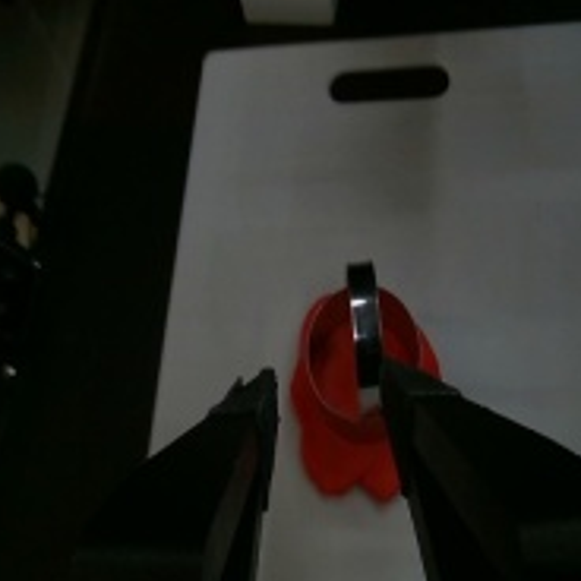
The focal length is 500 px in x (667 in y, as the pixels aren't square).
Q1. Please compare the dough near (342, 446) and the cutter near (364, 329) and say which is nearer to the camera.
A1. The cutter.

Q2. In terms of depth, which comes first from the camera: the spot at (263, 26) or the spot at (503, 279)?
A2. The spot at (503, 279).

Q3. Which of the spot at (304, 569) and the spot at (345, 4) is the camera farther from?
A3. The spot at (345, 4).

